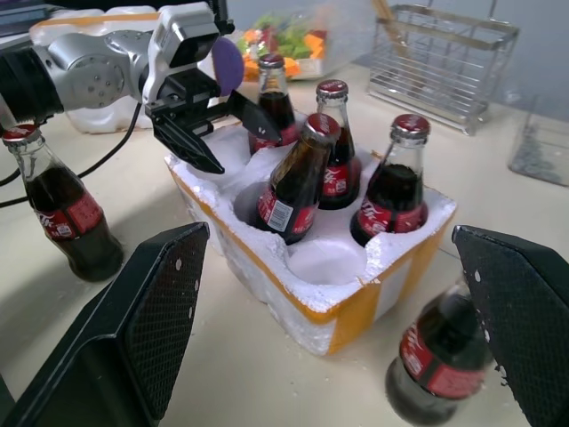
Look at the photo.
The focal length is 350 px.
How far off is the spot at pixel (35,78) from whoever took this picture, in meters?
About 0.28m
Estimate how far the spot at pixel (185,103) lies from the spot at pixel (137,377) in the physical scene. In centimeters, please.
About 27cm
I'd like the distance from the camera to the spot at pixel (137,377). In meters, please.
About 0.06m
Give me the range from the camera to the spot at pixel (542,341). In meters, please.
About 0.07m
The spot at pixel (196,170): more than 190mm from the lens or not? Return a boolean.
True
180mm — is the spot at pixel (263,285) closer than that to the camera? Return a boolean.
False
